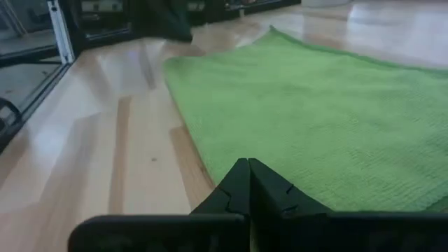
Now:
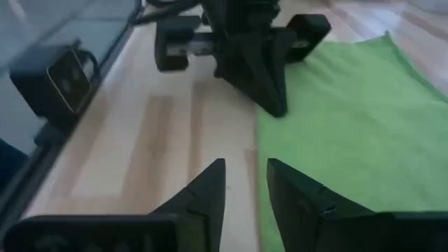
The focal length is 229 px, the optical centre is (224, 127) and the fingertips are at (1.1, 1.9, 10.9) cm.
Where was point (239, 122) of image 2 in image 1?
[162, 111]
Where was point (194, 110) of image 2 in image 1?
[120, 116]
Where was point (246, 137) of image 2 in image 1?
[170, 119]
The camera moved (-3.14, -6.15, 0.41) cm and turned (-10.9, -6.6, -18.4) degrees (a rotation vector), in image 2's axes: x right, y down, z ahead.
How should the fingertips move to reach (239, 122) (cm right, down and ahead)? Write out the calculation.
Same point in image 1: (162, 111)
Lens distortion: small
Without the rotation = (162, 111) rotated by (10.9, 6.6, 18.4) degrees = (203, 53)
Disparity in y = 53 − 122 = -69 px
Pixels from centre = 53 − 127 = -74 px
Depth = (focal length × move down − pixels from centre × move ahead) ÷ disparity = (229 × (-6.15) − (-74) × 0.41) ÷ (-69) = (-1408.35 − (-30.34)) ÷ (-69) = -1378.01 ÷ (-69) = 20.0 cm
Right of the camera = (x − centre x) × depth ÷ focal length = (239 − 224) × 20.0 ÷ 229 = 1.3 cm
Down from the camera = (y − centre y) × depth ÷ focal length = (122 − 127) × 20.0 ÷ 229 = -0.4 cm
Offset = (right, down, depth) − fingertips = (1.3, -0.4, 20.0) − (1.1, 1.9, 10.9) = (0.2, -2.3, 9.1) cm
Would the fingertips close on that exact spot? no
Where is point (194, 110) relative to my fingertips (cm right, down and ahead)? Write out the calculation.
Same point in image 1: (120, 116)
Lens distortion: small
Without the rotation = (120, 116) rotated by (10.9, 6.6, 18.4) degrees = (162, 45)
Disparity in y = 45 − 110 = -65 px
Pixels from centre = 45 − 127 = -82 px
Depth = (focal length × move down − pixels from centre × move ahead) ÷ disparity = (229 × (-6.15) − (-82) × 0.41) ÷ (-65) = (-1408.35 − (-33.62)) ÷ (-65) = -1374.73 ÷ (-65) = 21.1 cm
Right of the camera = (x − centre x) × depth ÷ focal length = (194 − 224) × 21.1 ÷ 229 = -2.8 cm
Down from the camera = (y − centre y) × depth ÷ focal length = (110 − 127) × 21.1 ÷ 229 = -1.6 cm
Offset = (right, down, depth) − fingertips = (-2.8, -1.6, 21.1) − (1.1, 1.9, 10.9) = (-3.9, -3.5, 10.2) cm
Would the fingertips close on that exact spot? no
